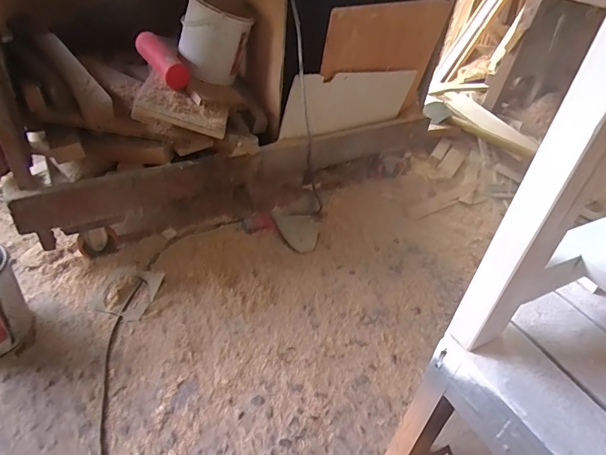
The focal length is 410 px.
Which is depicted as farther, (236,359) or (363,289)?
(363,289)

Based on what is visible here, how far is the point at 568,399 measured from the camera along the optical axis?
43.7 cm

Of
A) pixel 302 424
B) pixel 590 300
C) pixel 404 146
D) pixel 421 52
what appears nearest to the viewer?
pixel 590 300

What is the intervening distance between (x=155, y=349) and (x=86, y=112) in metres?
0.613

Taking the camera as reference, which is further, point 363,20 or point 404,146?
point 404,146

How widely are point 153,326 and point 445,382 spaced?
722 millimetres

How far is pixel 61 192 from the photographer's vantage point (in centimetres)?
99.4

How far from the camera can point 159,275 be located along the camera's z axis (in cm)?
110.0

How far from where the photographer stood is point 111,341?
955 millimetres

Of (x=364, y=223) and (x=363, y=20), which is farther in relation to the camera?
(x=364, y=223)

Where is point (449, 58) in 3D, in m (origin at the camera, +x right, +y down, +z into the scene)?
(0.899, -1.038, 2.501)

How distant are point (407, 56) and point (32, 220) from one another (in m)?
1.116

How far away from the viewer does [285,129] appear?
1.193 metres

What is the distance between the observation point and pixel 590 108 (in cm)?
29.9

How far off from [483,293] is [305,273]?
767mm

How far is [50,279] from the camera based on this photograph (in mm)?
1097

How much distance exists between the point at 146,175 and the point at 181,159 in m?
0.115

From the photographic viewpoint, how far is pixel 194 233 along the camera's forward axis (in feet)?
3.960

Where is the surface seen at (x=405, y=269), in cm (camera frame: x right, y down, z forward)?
(30.6, 12.6, 122.3)

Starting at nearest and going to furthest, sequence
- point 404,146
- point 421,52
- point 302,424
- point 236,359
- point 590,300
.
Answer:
point 590,300 < point 302,424 < point 236,359 < point 421,52 < point 404,146

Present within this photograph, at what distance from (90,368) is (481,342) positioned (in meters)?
0.819

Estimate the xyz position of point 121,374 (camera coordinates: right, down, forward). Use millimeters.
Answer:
(-390, 317, 890)

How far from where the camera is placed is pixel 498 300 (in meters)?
0.415
